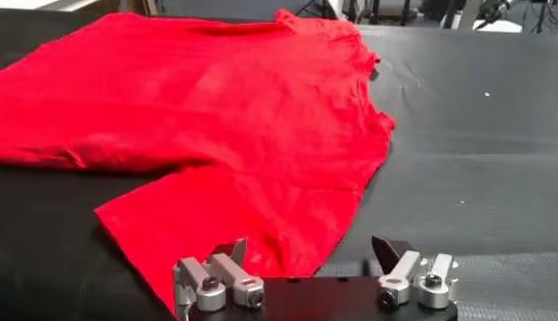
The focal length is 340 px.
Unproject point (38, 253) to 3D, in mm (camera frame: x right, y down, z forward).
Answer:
(-174, 68, 249)

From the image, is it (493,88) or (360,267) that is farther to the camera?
(493,88)

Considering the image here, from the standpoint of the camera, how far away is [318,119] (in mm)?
356

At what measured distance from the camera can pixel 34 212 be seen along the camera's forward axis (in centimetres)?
28.0

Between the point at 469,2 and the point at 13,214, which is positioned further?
the point at 469,2

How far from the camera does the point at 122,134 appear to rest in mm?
331

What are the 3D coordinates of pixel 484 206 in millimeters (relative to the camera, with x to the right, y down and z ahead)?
(173, 39, 274)

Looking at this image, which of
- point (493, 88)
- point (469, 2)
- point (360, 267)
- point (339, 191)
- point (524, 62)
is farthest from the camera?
point (469, 2)

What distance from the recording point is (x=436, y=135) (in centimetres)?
35.4

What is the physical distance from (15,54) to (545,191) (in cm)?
71.4

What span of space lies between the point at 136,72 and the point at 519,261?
456 millimetres

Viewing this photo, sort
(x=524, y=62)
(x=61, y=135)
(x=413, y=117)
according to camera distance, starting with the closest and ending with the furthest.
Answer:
(x=61, y=135), (x=413, y=117), (x=524, y=62)

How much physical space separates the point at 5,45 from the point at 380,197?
0.64 meters

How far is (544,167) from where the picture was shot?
0.31 metres

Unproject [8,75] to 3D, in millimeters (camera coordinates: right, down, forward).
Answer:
(-342, -108, 442)

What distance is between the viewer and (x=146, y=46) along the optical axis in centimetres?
51.5

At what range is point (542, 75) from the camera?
463mm

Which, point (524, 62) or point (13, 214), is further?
point (524, 62)

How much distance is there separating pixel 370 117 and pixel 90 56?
39.9cm

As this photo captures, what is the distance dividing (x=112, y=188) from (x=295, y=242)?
0.575 feet

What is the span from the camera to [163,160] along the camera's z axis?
30.6 centimetres

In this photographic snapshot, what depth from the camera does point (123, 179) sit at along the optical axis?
31.1 cm

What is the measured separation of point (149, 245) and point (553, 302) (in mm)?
273
